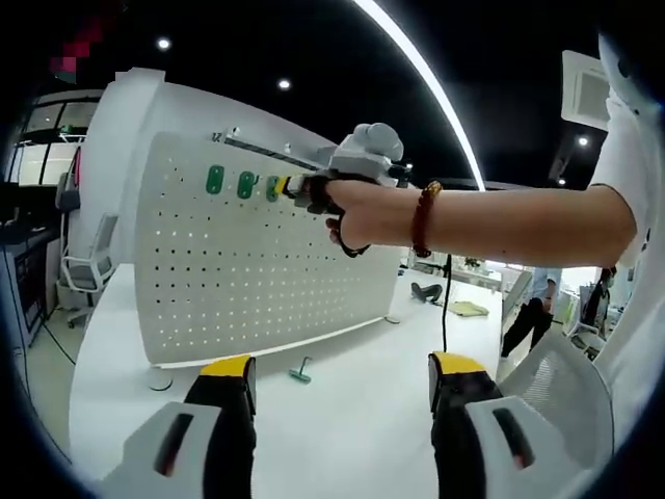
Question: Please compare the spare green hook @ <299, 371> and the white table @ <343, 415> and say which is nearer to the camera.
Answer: The nearer one is the white table.

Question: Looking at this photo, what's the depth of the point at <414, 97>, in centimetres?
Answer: About 228.1 centimetres from the camera.

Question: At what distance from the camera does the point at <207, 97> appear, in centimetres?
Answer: Somewhere near 187.6 centimetres.

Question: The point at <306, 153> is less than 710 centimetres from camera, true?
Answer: yes

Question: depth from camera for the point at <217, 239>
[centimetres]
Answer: About 30.2 centimetres.

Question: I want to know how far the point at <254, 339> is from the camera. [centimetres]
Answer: The camera is 38.0 centimetres from the point at <254, 339>.

